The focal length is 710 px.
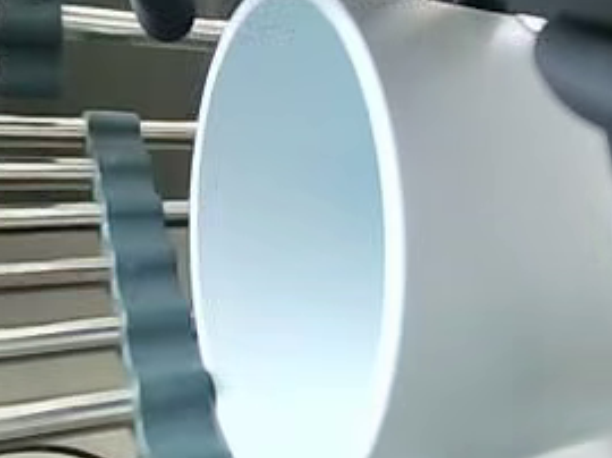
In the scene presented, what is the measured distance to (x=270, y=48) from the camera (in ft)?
0.43

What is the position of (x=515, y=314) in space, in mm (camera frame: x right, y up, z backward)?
(29, -12, -96)

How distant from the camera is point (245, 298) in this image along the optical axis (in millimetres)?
160

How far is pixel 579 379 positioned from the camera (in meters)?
0.10

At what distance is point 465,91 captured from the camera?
98 mm

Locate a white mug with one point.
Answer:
(413, 291)

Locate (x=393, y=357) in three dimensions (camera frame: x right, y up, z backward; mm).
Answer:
(11, -16, -88)

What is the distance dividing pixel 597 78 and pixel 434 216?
0.124 feet

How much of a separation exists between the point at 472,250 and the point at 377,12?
1.55 inches

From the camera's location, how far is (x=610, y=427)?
0.372 ft

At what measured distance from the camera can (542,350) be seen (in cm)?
9.8

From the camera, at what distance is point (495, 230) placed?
0.09 meters

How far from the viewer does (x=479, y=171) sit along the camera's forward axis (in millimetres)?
95
